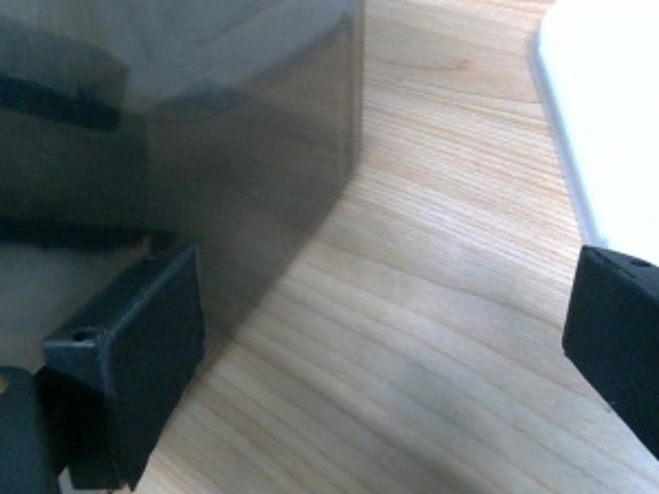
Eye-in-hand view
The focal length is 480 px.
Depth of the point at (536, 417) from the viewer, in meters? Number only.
0.124
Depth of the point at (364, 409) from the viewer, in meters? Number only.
0.131
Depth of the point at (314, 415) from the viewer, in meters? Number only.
0.132
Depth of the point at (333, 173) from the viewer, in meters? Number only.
0.162
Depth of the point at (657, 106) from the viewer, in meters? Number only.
0.176
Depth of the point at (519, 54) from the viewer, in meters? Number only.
0.202
